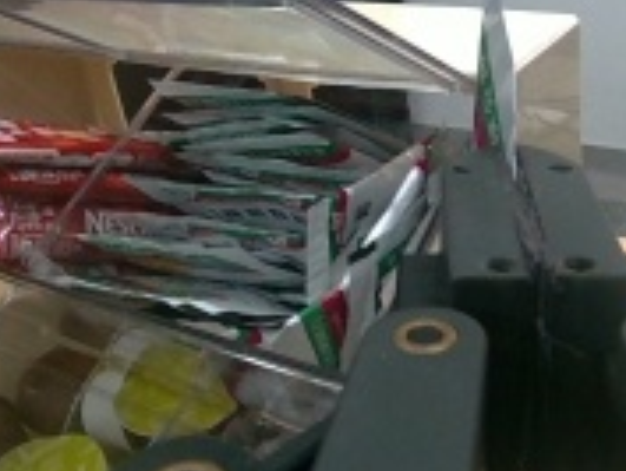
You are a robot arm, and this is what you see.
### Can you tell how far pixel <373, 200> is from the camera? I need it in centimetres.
About 25.0 centimetres.

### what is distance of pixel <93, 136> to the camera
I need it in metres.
About 0.279 metres.

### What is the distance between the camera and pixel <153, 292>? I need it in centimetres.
About 23.9 centimetres.

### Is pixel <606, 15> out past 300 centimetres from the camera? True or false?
False.

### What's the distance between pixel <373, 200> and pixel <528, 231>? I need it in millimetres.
About 162 millimetres.

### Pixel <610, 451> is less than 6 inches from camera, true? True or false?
True.

